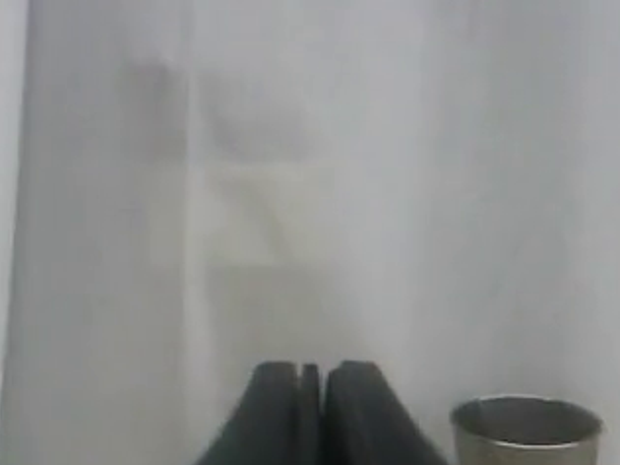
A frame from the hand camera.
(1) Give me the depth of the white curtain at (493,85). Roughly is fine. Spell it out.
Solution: sixty-six centimetres
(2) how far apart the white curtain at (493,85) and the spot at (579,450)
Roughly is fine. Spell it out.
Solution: twenty-six centimetres
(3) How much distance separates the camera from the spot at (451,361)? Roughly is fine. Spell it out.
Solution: sixty-nine centimetres
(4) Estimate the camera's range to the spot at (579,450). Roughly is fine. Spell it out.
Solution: fifty-four centimetres
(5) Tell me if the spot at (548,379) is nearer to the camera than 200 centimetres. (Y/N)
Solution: Y
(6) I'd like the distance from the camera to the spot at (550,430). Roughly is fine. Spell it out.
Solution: sixty centimetres
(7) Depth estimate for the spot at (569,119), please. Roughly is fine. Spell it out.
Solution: sixty-seven centimetres
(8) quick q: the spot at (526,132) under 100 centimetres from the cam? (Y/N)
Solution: Y
